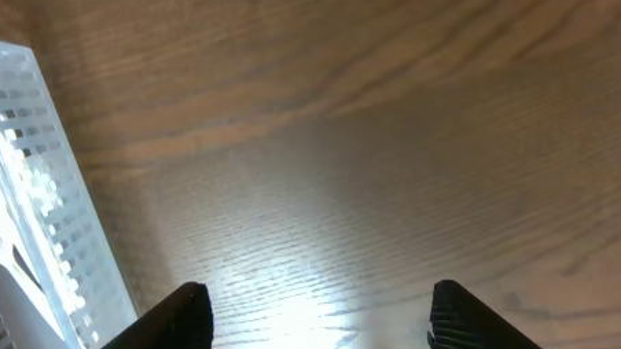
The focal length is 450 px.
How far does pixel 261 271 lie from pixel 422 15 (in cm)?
23.5

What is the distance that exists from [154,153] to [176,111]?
0.123 ft

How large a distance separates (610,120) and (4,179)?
41.6cm

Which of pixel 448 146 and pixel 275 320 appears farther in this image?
pixel 275 320

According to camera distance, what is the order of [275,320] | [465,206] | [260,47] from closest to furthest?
[260,47], [465,206], [275,320]

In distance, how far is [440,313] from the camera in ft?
0.303

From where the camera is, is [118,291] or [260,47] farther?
[118,291]

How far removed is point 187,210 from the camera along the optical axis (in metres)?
0.360

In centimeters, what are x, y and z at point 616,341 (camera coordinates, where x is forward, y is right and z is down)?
(37.4, 25.5, 13.9)

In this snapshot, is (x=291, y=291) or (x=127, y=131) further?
(x=291, y=291)

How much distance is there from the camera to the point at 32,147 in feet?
0.994

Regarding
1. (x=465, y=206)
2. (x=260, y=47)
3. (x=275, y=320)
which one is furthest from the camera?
(x=275, y=320)

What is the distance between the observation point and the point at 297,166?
13.73 inches

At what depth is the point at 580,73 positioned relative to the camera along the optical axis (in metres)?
0.326

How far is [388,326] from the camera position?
37.7 centimetres

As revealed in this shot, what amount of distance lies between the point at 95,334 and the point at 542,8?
397mm

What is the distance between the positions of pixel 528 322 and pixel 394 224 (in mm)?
141

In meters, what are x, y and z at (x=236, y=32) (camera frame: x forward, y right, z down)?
(0.327, -0.055, -0.106)

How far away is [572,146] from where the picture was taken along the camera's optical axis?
1.110 feet

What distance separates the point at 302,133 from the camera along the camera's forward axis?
1.125ft

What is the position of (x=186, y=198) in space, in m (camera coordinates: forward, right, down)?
(0.357, -0.099, 0.019)

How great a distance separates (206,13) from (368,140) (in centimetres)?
15.5

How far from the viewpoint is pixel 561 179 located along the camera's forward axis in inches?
13.56
